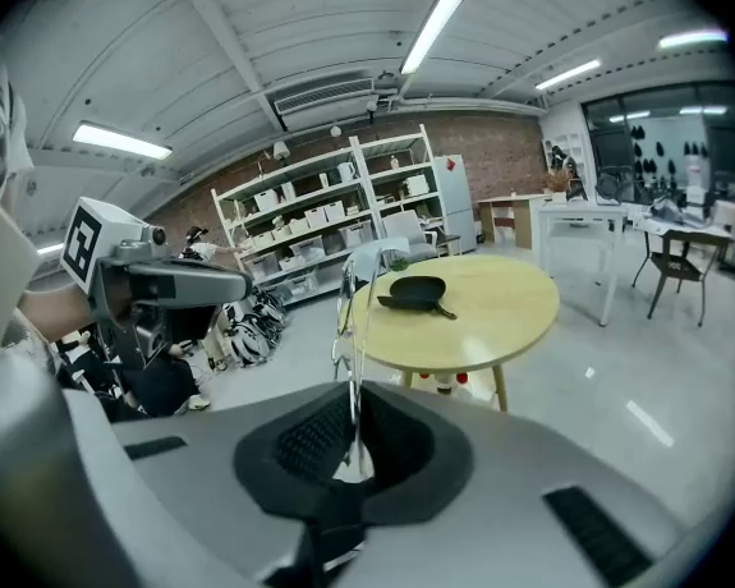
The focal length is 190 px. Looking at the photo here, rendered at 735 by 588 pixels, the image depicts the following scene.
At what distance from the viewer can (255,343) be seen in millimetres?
1612

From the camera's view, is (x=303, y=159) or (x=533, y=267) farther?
(x=303, y=159)

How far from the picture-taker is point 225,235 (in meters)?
2.648

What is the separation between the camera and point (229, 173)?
2317 mm

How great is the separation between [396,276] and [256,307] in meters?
1.917

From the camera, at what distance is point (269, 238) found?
2.327 m

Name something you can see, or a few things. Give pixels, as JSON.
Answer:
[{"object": "case", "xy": [416, 295]}, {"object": "glasses", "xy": [348, 325]}]

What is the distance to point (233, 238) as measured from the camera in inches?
90.08

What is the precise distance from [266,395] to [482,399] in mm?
1434

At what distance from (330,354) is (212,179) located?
3.298 meters

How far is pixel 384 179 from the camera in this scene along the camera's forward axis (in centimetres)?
249.3

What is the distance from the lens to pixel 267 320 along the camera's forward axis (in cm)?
196.8

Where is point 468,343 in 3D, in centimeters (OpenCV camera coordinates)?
(17.7, 8.7, 31.6)

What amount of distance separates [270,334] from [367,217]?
1932 mm

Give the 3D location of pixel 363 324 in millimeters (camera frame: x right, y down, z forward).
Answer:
(-9, 75, 479)

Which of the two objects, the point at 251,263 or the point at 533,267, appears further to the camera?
the point at 251,263

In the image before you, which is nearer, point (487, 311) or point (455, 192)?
point (487, 311)

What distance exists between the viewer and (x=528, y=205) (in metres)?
2.009
